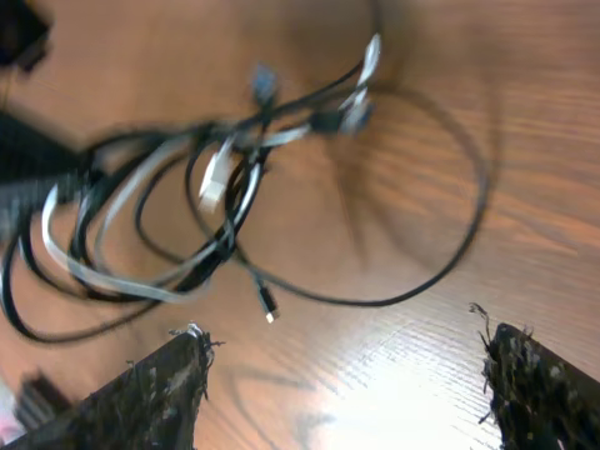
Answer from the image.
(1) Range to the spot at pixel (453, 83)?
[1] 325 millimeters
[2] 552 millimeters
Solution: 1
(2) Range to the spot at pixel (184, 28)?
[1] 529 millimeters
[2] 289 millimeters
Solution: 1
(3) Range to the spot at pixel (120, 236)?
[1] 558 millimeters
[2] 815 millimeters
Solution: 1
